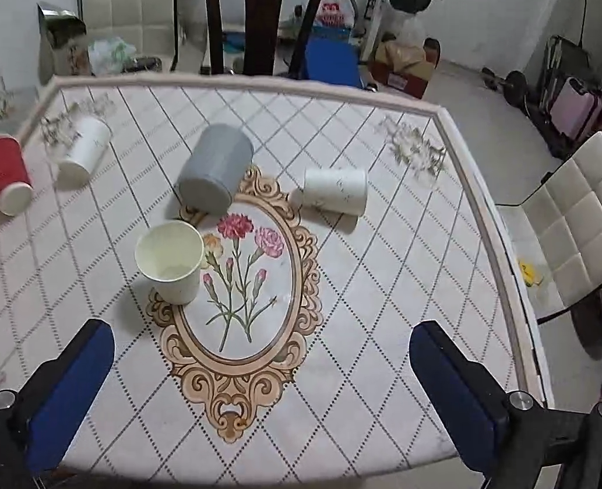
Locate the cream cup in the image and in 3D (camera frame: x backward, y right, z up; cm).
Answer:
[170, 259], at (-37.7, -14.3, -1.8)

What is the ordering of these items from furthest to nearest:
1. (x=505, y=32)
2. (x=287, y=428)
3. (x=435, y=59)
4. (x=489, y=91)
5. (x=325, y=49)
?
(x=489, y=91) > (x=505, y=32) > (x=435, y=59) > (x=325, y=49) > (x=287, y=428)

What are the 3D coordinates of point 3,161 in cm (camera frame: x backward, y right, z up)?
(-38.0, -43.0, 11.5)

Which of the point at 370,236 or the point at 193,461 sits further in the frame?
the point at 370,236

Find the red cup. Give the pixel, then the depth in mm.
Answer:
(6, 172), 378 mm

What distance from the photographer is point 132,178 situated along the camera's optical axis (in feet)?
1.613

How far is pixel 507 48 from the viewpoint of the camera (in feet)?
7.417

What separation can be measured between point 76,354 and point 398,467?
15.55 inches

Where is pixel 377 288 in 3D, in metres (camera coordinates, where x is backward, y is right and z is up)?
(-0.473, 0.103, -0.060)

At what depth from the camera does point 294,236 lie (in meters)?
0.491

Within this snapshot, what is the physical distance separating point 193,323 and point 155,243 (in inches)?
4.16

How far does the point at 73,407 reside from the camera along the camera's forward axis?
0.261 ft

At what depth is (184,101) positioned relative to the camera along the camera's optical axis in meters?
0.603

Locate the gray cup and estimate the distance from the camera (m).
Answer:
[214,169], 0.432 m

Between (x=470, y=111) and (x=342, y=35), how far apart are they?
104.7 cm

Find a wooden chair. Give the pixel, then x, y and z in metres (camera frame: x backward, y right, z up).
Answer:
(263,5), at (-1.036, -0.109, 0.819)

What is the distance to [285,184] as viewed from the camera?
0.537 metres

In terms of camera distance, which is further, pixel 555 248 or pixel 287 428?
pixel 555 248

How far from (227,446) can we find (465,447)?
1.062 ft

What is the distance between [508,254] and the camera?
0.553 metres

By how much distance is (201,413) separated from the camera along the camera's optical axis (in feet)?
1.141
